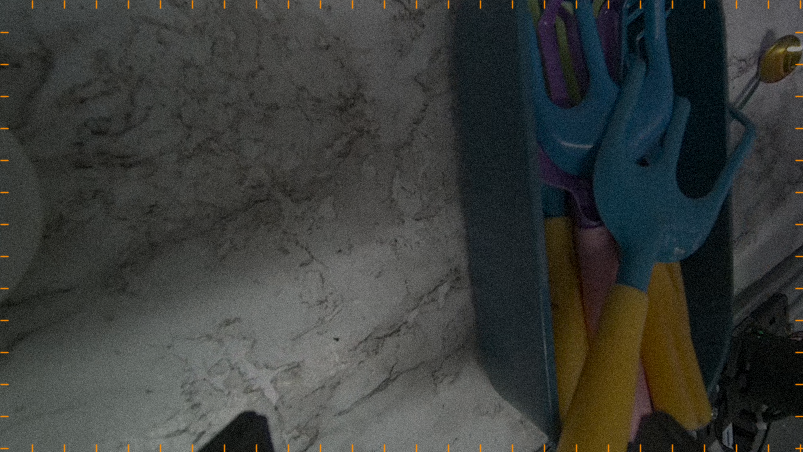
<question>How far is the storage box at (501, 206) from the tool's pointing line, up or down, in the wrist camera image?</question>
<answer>0.5 centimetres up</answer>
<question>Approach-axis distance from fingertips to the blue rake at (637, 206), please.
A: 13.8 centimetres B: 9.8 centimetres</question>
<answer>B: 9.8 centimetres</answer>
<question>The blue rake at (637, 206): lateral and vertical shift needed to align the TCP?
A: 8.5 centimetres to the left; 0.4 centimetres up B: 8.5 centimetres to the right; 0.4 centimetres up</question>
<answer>B: 8.5 centimetres to the right; 0.4 centimetres up</answer>
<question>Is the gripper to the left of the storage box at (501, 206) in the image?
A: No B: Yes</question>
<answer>B: Yes</answer>
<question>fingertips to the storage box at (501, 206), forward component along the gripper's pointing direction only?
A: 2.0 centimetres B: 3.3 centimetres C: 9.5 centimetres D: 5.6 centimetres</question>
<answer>C: 9.5 centimetres</answer>
